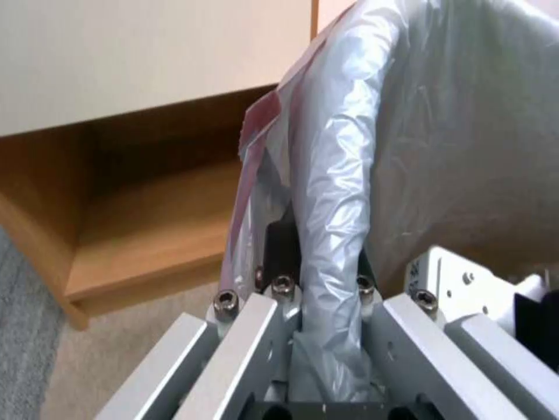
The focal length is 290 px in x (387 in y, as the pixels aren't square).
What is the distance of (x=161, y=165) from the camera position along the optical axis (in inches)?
23.55

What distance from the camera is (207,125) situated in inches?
26.14

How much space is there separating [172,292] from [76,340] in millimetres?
157

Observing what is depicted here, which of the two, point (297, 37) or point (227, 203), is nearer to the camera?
point (297, 37)

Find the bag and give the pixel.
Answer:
(332, 192)

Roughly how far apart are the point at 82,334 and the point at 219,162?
332 millimetres

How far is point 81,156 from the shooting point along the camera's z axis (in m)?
0.537

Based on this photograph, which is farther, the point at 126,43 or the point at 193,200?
the point at 193,200

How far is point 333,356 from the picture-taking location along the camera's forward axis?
91mm

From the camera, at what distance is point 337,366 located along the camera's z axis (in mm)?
91

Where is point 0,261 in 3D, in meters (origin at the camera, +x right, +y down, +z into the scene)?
(-0.541, 0.074, 0.545)

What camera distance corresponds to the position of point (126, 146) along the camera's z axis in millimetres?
641

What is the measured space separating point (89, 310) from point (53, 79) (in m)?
0.316

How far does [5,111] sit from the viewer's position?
0.870ft

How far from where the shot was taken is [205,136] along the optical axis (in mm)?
653

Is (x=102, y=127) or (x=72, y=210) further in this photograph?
(x=102, y=127)

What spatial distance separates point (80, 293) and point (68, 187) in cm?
14.3

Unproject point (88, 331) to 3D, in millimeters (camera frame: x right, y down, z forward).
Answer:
(-317, 150, 466)
